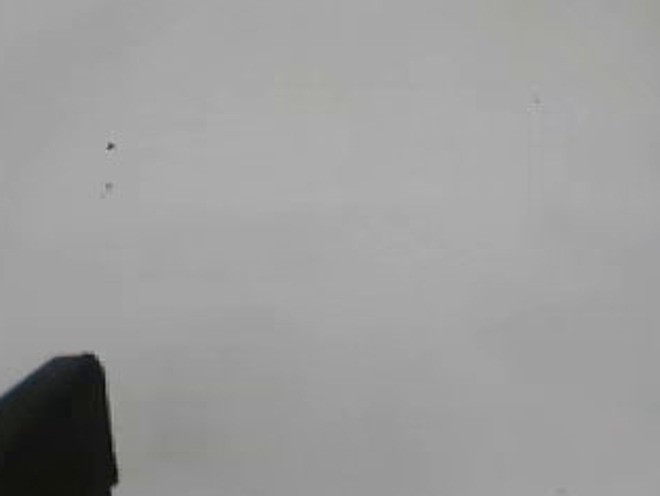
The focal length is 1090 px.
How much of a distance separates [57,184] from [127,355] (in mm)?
82

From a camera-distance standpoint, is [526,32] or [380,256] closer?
[380,256]

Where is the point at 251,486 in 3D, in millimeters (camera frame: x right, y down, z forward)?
(-25, 77, 364)

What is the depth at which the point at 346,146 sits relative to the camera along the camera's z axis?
1.427ft

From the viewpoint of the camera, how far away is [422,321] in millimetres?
392

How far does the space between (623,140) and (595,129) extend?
0.47 inches

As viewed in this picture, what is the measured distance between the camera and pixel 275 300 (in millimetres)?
400

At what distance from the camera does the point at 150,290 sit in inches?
15.93

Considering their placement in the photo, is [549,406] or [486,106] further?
[486,106]

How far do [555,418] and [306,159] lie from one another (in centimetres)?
14.2

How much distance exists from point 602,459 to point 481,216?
10.3 cm

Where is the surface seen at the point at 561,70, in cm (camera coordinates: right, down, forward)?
(9.8, -7.5, 45.1)

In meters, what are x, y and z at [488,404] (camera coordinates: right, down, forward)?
(0.054, 0.053, 0.374)

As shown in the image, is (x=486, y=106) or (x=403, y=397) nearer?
(x=403, y=397)

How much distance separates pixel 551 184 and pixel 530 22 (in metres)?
0.087

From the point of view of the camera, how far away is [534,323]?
389 millimetres

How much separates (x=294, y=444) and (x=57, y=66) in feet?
0.647

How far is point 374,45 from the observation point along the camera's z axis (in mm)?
463

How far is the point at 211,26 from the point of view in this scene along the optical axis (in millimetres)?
472

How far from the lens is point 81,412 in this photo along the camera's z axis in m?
0.110

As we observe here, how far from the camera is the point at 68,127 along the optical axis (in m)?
0.446
